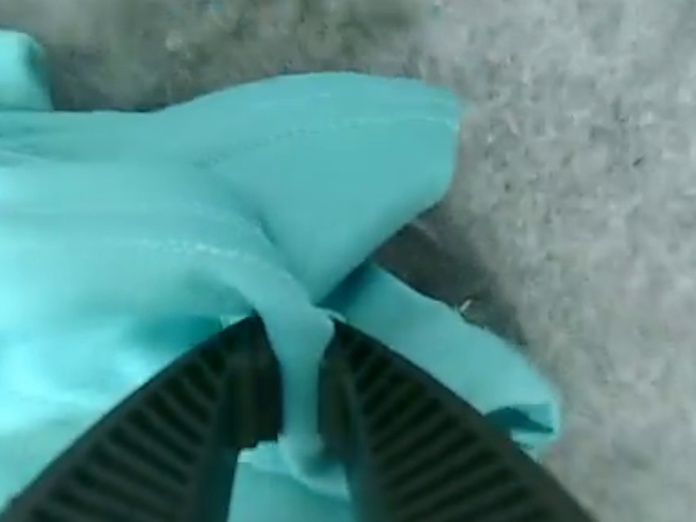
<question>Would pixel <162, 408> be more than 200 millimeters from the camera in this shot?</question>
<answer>no</answer>
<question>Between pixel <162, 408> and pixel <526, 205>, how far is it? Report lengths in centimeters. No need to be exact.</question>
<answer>I get 10 centimeters.</answer>
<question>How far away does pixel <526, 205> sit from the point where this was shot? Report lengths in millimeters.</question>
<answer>179 millimeters.</answer>
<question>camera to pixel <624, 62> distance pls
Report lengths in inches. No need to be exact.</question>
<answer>Close to 7 inches.</answer>
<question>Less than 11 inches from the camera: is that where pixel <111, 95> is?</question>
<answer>yes</answer>
